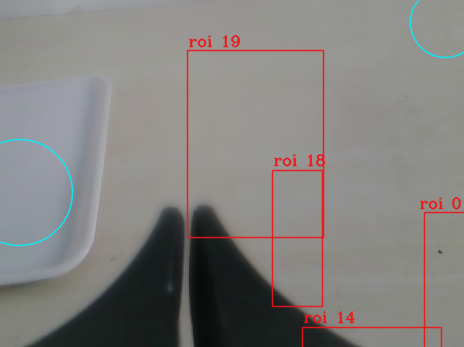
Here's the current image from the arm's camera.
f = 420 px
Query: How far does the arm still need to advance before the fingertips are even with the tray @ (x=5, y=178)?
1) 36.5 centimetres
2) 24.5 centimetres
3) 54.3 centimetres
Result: 2
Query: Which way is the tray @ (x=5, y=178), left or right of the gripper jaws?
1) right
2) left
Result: 2
